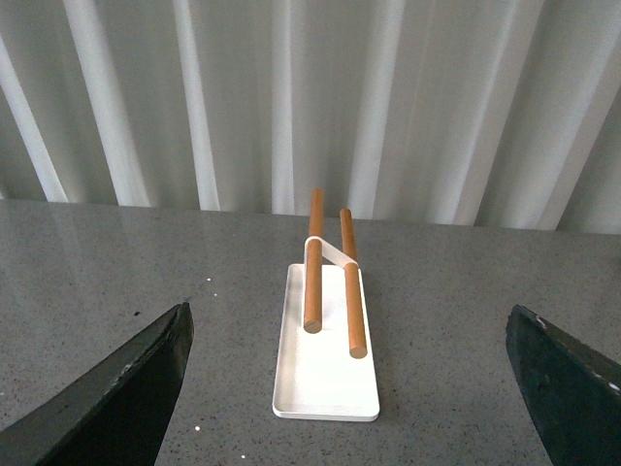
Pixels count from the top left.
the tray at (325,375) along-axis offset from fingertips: 21.3 centimetres
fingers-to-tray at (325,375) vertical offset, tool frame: down by 27.0 centimetres
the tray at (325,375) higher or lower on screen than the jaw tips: lower
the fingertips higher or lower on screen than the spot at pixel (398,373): higher
